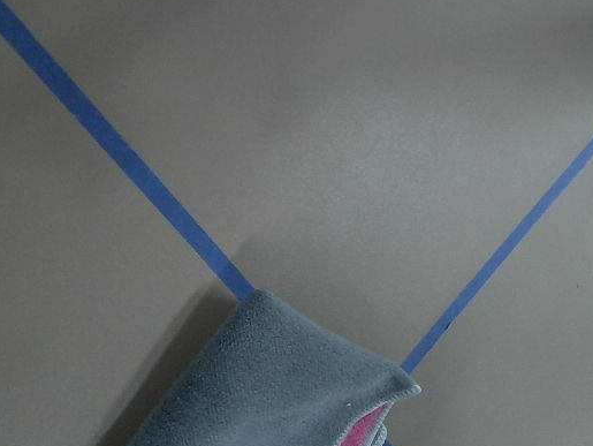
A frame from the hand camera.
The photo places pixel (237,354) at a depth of 0.269 metres.
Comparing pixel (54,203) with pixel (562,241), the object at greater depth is pixel (562,241).
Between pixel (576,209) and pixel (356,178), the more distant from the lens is pixel (576,209).
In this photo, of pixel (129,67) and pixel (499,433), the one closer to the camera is pixel (129,67).
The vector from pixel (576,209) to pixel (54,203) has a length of 0.345 metres.
